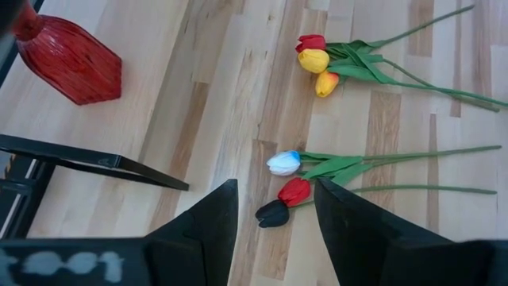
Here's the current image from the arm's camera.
Operator: Can you tell me the distance from the gripper's fingers to the dark tulip seen at (272,214)?
Robot: 24.7cm
Operator: How far away from the viewer does the green stem seen at (409,187) sit?
Robot: 36.6cm
Operator: how should u move the fingers to reach the small red vase (side, height, depth)
Robot: 18.2cm to the left / 5.4cm up / 14.5cm forward
Operator: If you want to line up with the green stem seen at (409,187), is it a left or a right move?
Robot: right
